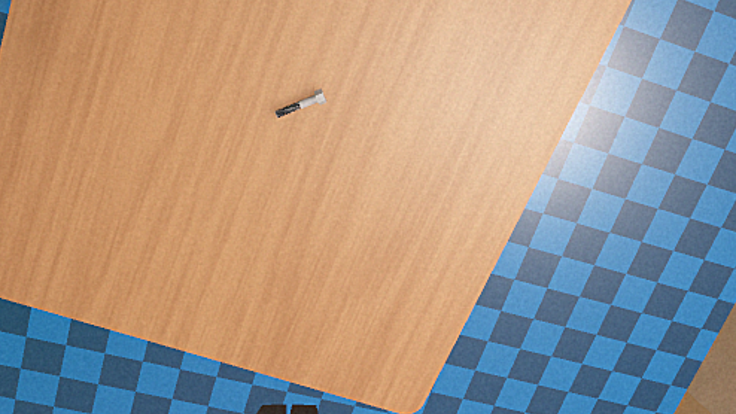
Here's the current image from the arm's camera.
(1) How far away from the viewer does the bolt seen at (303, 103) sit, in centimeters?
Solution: 33.5 cm
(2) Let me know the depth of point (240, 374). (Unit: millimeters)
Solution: 403 mm
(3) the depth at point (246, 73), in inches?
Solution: 13.1 in
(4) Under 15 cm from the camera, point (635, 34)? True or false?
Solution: false
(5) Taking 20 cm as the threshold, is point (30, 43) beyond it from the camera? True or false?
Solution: true
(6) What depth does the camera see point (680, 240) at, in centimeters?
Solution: 39.9 cm
